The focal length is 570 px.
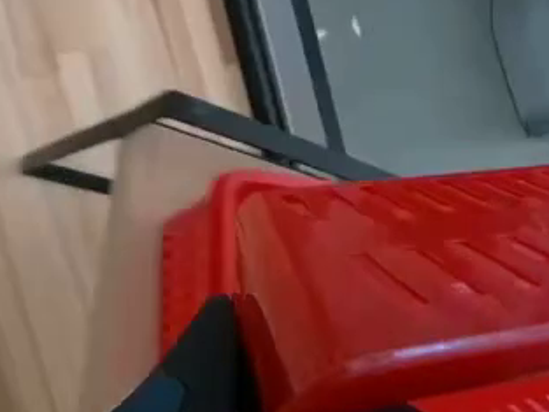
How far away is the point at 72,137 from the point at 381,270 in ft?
0.780

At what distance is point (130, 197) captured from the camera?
9.28 inches

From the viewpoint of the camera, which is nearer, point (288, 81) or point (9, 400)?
point (9, 400)

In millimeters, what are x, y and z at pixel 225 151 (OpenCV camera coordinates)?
(-24, -25, 267)

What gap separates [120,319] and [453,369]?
0.609 feet

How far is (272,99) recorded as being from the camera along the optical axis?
0.483 meters

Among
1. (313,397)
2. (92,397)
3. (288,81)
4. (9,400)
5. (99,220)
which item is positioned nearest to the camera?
(313,397)

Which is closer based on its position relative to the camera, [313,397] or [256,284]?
[313,397]

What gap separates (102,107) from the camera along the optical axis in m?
0.387

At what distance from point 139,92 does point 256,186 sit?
0.798 feet

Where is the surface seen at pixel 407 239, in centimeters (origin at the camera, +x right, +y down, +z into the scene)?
(2.0, 0.5, 9.2)

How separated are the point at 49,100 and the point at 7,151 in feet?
0.151

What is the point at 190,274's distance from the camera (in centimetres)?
20.8

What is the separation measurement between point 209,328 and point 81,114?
1.061 feet

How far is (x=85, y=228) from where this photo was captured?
370mm

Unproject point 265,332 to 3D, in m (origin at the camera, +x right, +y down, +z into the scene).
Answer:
(-0.002, 0.018, 0.083)

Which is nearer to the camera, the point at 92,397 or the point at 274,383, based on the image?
the point at 274,383

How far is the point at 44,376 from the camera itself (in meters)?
0.343

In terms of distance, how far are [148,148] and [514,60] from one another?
93.27 inches

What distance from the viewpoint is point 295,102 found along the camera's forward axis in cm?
50.4

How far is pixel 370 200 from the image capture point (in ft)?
0.355

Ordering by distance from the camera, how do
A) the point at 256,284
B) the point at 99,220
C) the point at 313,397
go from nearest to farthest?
the point at 313,397, the point at 256,284, the point at 99,220

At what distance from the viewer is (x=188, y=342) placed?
8.2 cm
